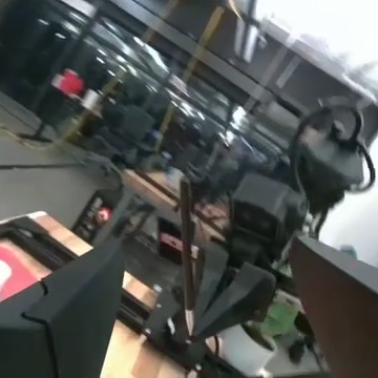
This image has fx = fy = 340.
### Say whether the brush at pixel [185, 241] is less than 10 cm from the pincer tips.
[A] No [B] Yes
[A]

